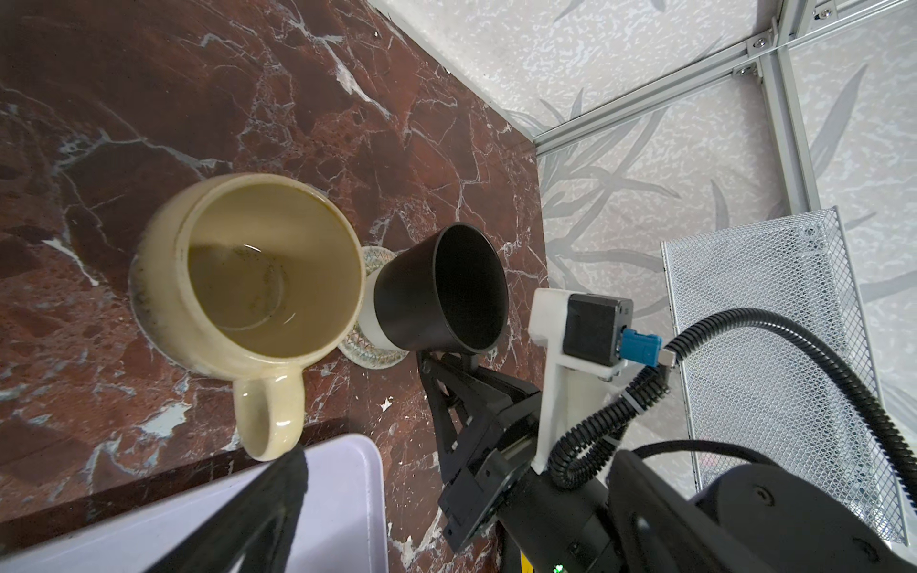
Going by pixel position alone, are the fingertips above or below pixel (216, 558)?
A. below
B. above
B. above
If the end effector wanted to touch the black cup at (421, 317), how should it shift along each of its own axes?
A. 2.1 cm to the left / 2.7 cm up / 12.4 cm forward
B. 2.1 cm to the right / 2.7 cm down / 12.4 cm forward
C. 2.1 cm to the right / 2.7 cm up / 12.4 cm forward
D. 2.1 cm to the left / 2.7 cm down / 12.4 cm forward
D. 2.1 cm to the left / 2.7 cm down / 12.4 cm forward
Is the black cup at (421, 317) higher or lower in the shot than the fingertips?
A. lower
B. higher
B. higher
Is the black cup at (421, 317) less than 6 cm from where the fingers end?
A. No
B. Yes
A. No
